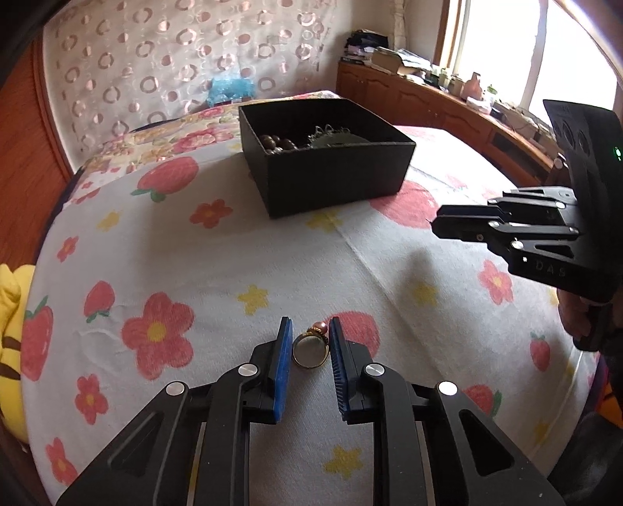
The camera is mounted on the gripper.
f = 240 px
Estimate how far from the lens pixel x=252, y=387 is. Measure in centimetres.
7.2 centimetres
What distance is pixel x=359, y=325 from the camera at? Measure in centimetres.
13.6 centimetres
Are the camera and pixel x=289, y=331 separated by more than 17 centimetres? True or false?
False
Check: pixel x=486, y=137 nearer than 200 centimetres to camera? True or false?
True
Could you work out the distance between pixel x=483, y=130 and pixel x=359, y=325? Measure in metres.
1.373 metres
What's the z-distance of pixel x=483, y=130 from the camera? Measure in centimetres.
87.4 centimetres
